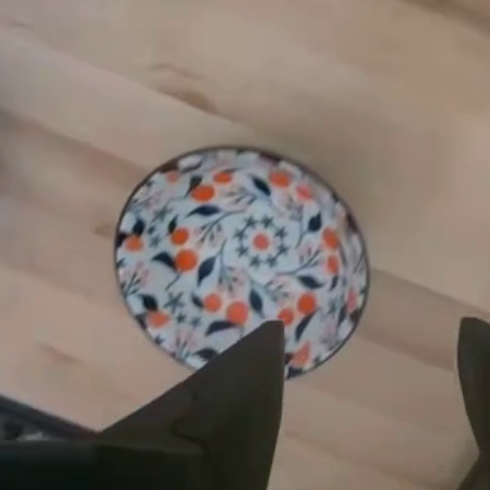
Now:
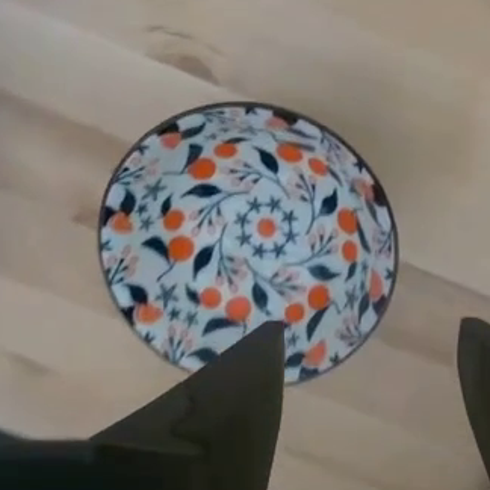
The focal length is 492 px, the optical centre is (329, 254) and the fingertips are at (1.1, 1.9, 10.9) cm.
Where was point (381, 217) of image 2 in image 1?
[355, 241]
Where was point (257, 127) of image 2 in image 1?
[248, 163]
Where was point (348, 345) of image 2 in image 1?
[328, 349]
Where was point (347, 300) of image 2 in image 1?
[330, 308]
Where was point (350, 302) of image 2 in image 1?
[332, 311]
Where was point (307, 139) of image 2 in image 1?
[292, 173]
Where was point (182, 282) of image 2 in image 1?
[187, 290]
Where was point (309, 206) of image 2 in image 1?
[298, 224]
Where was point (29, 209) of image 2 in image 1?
[56, 223]
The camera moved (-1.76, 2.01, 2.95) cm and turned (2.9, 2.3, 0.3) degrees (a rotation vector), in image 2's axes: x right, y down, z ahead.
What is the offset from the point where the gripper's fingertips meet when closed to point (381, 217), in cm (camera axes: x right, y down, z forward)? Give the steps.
Match in image 1: (355, 241)
Lens distortion: small
Corrected for the turn = (355, 241) rotated by (-2.9, -2.3, -0.3) degrees = (335, 266)
Disparity in y = 266 - 217 = 49 px
Pixels from centre = 266 - 254 = 12 px
Depth = (focal length * move down - pixels from centre * move ahead) / disparity = (492 * 2.01 - 12 * 2.95) / 49 = (988.92 - 35.4) / 49 = 953.52 / 49 = 19.5 cm
Right of the camera = (x - centre x) * depth / focal length = (381 - 329) * 19.5 / 492 = 2.1 cm
Down from the camera = (y - centre y) * depth / focal length = (217 - 254) * 19.5 / 492 = -1.5 cm
From the fingertips = (right, down, depth) - fingertips = (2.1, -1.5, 19.5) - (1.1, 1.9, 10.9) = (1.0, -3.4, 8.6) cm
Between the fingers? no
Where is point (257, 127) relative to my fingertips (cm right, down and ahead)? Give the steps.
Match in image 1: (248, 163)
Lens distortion: small
Corrected for the turn = (248, 163) rotated by (-2.9, -2.3, -0.3) degrees = (228, 188)
Disparity in y = 188 - 127 = 61 px
Pixels from centre = 188 - 254 = -66 px
Depth = (focal length * move down - pixels from centre * move ahead) / disparity = (492 * 2.01 - (-66) * 2.95) / 61 = (988.92 - (-194.7)) / 61 = 1183.62 / 61 = 19.4 cm
Right of the camera = (x - centre x) * depth / focal length = (257 - 329) * 19.4 / 492 = -2.8 cm
Down from the camera = (y - centre y) * depth / focal length = (127 - 254) * 19.4 / 492 = -5.0 cm
From the fingertips = (right, down, depth) - fingertips = (-2.8, -5.0, 19.4) - (1.1, 1.9, 10.9) = (-3.9, -6.9, 8.5) cm
Between the fingers? no
